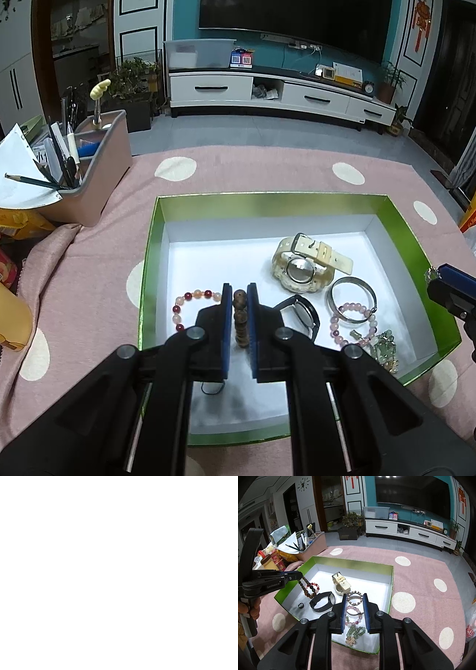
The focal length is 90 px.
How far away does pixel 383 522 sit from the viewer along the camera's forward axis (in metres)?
1.409

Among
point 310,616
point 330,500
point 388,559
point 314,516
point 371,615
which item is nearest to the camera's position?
point 371,615

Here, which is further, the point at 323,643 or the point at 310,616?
the point at 310,616

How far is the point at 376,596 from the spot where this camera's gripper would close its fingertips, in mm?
131

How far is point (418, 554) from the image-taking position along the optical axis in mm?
1193

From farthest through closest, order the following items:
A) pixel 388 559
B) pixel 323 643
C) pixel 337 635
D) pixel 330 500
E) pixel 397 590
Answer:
pixel 330 500, pixel 388 559, pixel 397 590, pixel 337 635, pixel 323 643

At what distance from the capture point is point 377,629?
0.210ft

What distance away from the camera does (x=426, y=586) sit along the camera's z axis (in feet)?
0.796

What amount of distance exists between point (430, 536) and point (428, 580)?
1613 mm

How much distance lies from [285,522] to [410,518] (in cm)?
409.0

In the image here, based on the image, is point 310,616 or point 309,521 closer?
point 310,616

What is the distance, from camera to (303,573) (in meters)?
0.278

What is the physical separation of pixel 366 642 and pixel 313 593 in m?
0.196

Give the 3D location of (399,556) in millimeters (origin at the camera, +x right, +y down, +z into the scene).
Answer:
(201, -75, 383)

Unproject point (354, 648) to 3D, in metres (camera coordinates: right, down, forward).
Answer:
(-0.002, 0.106, 0.097)

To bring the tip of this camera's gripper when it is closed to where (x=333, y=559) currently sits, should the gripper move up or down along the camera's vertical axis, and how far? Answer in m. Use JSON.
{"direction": "up", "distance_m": 0.078}

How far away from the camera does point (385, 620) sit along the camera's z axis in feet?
0.223

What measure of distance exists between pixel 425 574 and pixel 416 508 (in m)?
1.789

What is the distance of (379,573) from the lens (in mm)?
256

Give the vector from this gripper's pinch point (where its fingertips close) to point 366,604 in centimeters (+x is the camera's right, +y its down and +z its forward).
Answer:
(1.1, -0.2, -3.2)

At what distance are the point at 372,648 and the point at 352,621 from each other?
0.084 meters

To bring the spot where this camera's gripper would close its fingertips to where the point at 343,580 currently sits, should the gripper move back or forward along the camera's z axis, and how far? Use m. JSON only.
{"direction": "forward", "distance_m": 0.094}

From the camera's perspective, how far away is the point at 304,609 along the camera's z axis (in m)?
0.226

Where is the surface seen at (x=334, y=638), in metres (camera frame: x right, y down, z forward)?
(-0.048, 0.149, 0.164)

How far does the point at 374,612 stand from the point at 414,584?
0.247 metres

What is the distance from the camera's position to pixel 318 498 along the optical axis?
1758 mm

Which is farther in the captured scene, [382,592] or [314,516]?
[314,516]
